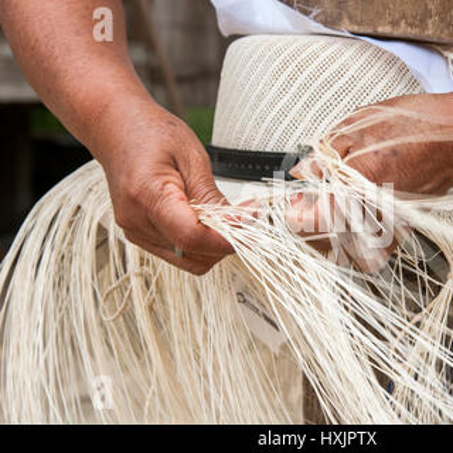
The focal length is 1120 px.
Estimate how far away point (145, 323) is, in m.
1.142
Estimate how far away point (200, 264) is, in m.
0.957
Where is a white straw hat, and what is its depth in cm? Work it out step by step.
Location: (296, 92)
Edge pixels: (214, 129), (392, 55)
Apparent size = √((392 - 214)² + (129 - 55)²) = 193 px
True size ≈ 17.0 cm
Depth = focal length × true size / apparent size = 1120 × 17.0 / 193 = 98.7 cm
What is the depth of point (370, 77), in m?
0.970
